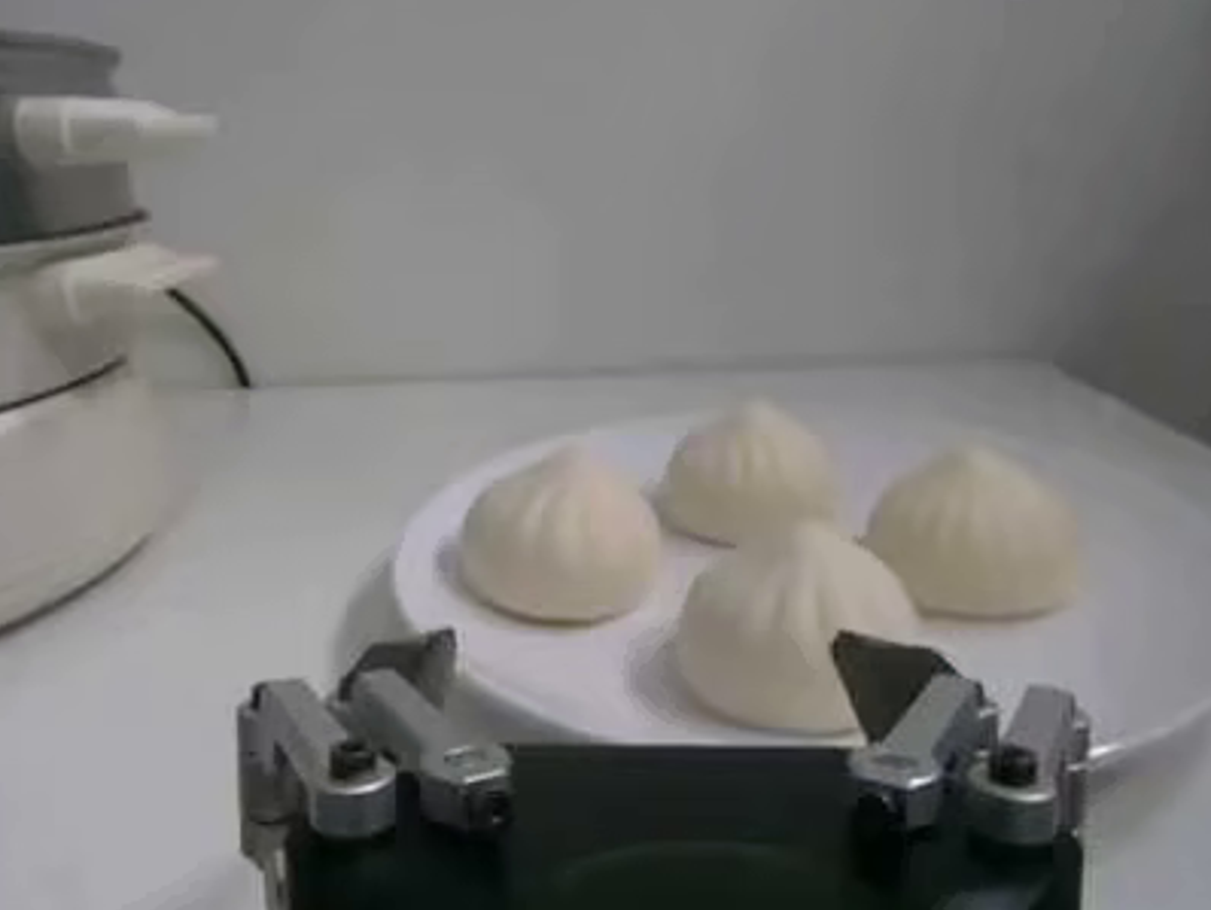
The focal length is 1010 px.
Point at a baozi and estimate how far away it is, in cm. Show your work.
Location: (564, 537)
Edges: (470, 595), (648, 502)
Apparent size = sqrt((648 - 470)^2 + (595 - 502)^2) = 201 px
True size ≈ 7.5 cm
Distance = focal length * true size / apparent size = 1010 * 7.5 / 201 = 37.7 cm
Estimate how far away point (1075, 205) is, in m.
0.712
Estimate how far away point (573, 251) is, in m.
0.708
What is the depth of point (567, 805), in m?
0.147
